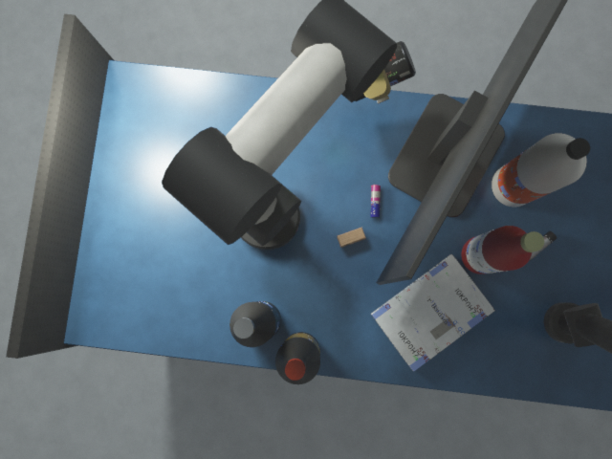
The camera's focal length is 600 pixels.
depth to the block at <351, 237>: 46.2 inches
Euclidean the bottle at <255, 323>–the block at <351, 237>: 12.7 inches
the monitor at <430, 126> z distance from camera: 47.9 inches
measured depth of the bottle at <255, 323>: 36.7 inches
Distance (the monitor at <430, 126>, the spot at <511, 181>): 8.3 inches
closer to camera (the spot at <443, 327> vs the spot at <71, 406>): the spot at <443, 327>
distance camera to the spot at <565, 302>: 45.5 inches
